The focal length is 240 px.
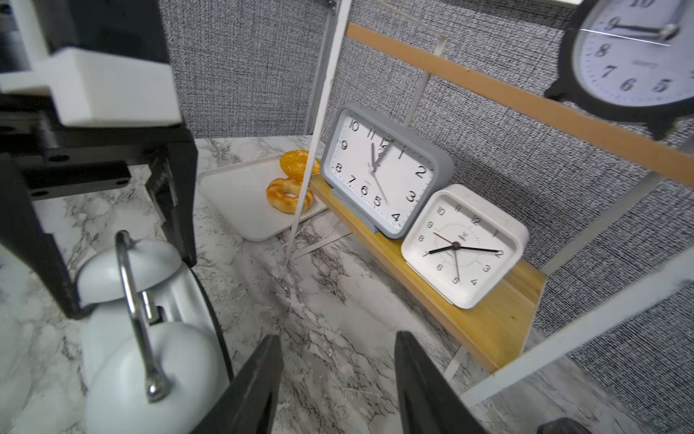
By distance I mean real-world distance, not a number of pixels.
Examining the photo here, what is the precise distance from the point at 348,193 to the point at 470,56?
0.457m

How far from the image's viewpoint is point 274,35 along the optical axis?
2.265 ft

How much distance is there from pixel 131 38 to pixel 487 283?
27.4 cm

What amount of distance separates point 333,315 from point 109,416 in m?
0.307

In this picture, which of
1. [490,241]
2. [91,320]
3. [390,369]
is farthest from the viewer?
[390,369]

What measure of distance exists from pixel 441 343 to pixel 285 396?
0.847ft

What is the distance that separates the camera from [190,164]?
16.3 centimetres

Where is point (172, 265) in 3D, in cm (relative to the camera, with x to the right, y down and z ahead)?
(-10.3, 3.2, 15.2)

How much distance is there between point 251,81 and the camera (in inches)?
28.63

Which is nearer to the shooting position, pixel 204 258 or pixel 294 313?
pixel 294 313

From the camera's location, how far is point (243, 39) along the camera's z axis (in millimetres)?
650

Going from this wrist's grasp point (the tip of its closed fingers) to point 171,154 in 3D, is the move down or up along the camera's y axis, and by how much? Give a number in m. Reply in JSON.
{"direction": "up", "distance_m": 0.084}

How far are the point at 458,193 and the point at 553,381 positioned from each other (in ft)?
1.386

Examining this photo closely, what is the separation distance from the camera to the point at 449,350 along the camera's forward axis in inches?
15.55

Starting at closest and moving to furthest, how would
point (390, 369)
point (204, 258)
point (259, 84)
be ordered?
point (390, 369), point (204, 258), point (259, 84)

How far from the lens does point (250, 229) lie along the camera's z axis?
1.513 feet

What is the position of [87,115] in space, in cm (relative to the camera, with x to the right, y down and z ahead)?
(-8.3, -2.9, 8.0)

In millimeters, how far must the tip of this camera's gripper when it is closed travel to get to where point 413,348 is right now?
29

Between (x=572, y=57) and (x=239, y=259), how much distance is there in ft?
1.473

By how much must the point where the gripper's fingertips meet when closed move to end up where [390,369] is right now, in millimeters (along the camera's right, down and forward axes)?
(74, 161, 250)

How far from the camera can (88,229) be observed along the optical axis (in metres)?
0.368

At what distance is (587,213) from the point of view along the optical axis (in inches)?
17.30

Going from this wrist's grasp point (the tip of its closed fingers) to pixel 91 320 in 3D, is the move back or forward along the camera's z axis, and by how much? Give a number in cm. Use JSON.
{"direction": "forward", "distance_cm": 2.6}

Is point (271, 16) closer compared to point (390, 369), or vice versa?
point (390, 369)

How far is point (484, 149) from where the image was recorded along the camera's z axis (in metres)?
0.545

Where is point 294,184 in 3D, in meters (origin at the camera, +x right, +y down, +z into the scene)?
(-0.102, -0.056, 0.565)

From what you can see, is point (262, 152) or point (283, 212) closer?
point (283, 212)
